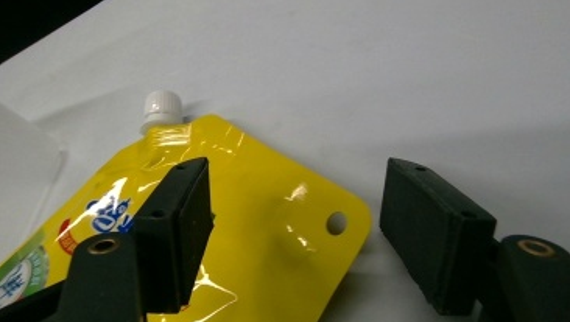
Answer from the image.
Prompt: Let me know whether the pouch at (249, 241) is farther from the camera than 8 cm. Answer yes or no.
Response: Yes

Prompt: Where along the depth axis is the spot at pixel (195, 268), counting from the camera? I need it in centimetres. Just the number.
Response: 8.1

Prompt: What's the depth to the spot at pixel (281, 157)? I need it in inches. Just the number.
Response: 4.8

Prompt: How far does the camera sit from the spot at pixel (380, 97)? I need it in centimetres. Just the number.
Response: 13.8

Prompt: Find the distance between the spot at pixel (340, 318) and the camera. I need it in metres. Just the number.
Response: 0.104

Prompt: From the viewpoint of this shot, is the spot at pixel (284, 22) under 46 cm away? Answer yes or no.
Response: Yes

